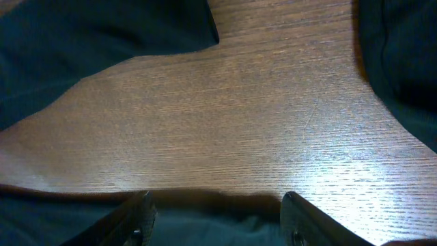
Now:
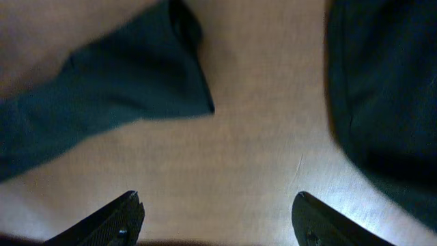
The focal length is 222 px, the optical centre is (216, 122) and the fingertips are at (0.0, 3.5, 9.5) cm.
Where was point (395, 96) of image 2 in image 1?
out of view
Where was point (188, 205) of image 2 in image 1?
[192, 151]
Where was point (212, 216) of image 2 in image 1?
[218, 162]
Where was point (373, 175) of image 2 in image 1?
[404, 112]
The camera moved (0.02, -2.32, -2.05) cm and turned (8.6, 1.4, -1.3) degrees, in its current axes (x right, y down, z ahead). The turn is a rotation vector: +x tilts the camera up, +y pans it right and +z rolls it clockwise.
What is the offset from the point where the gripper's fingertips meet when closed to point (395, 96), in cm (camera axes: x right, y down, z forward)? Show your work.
In image 1: out of view, so can't triangulate
Depth by eye ≈ 15.3 cm
Right of the camera ≈ 12.5 cm
Down from the camera ≈ -1.8 cm
Offset = (right, down, depth) - fingertips = (12.5, -1.8, 15.3) - (0.0, 3.5, 9.5) = (12.5, -5.3, 5.8) cm
If I closed now, would that point be between the fingertips? no
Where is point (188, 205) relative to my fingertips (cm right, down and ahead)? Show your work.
In image 1: (192, 151)
Lens distortion: small
Without the rotation = (192, 151) rotated by (-8.6, -1.4, 1.3) degrees = (185, 185)
Disparity in y = 185 - 205 = -20 px
Pixels from centre = 185 - 122 = 63 px
Depth = (focal length × move down - pixels from centre × move ahead) / disparity = (222 × (-2.32) - 63 × (-2.05)) / (-20) = (-515.04 - (-129.15)) / (-20) = -385.89 / (-20) = 19.3 cm
Right of the camera = (x - centre x) × depth / focal length = (188 - 216) × 19.3 / 222 = -2.4 cm
Down from the camera = (y - centre y) × depth / focal length = (205 - 122) × 19.3 / 222 = 7.2 cm
Offset = (right, down, depth) - fingertips = (-2.4, 7.2, 19.3) - (0.0, 3.5, 9.5) = (-2.4, 3.7, 9.8) cm
If I closed now, would that point be between the fingertips? no
